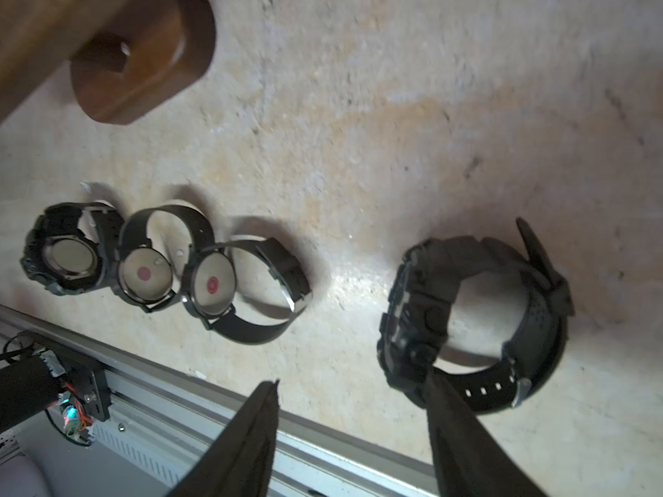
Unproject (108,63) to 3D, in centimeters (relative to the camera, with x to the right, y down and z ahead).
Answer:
(-13.0, -10.1, 17.0)

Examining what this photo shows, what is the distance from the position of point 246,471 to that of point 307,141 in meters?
0.136

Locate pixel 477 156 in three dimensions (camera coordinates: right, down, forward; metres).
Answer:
(0.064, -0.038, 0.118)

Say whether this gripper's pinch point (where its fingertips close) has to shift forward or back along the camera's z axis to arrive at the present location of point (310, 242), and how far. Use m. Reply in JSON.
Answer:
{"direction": "forward", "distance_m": 0.073}

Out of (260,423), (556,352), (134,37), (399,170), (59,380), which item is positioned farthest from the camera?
(59,380)

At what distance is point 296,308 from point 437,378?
89mm

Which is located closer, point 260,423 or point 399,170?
point 260,423

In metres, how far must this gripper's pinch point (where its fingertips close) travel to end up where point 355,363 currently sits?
0.079

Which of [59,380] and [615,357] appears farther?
[59,380]

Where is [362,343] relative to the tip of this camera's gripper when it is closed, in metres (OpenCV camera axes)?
(0.013, 0.004, 0.071)

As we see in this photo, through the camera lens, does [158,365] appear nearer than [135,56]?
No

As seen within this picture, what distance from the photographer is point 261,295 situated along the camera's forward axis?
7.80 inches

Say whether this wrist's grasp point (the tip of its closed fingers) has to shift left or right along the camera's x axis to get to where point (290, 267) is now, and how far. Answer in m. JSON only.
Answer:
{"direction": "left", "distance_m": 0.030}

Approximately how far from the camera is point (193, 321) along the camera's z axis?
241 mm

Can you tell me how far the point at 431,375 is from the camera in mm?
93

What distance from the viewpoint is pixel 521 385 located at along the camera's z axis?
0.352 feet

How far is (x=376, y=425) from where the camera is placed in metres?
0.176

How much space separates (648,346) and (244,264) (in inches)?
8.35

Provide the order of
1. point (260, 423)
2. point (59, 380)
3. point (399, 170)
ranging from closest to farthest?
point (260, 423) < point (399, 170) < point (59, 380)

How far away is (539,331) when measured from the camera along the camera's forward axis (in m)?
0.106

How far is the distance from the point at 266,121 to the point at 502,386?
0.171 m

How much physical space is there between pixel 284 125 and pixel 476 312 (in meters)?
0.138

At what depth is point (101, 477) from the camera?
400mm

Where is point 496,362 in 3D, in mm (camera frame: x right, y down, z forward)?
(82, 53, 134)

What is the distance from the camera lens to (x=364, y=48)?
0.428 ft

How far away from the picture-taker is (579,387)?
0.392ft

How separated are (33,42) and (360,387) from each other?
0.218 meters
